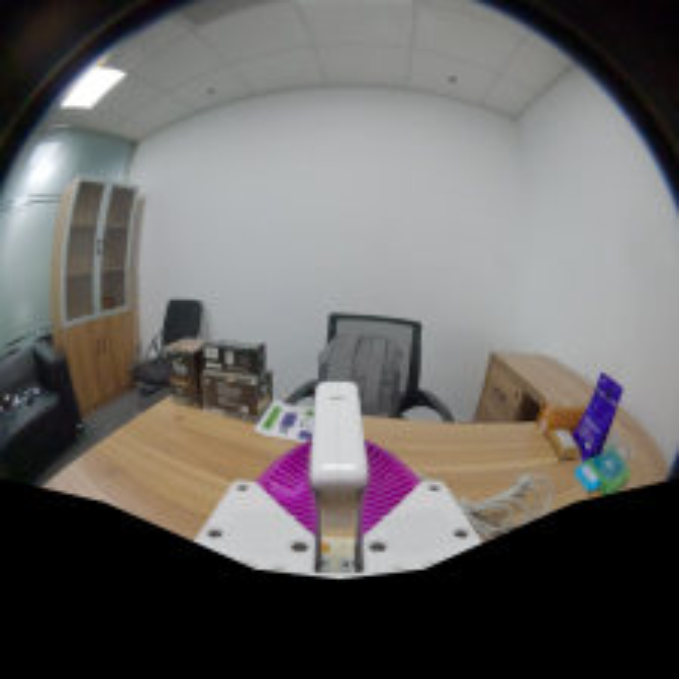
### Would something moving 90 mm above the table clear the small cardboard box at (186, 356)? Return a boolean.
false

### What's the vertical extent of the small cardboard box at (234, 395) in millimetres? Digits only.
95

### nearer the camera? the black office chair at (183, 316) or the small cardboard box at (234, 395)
small cardboard box

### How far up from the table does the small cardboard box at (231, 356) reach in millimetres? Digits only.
164

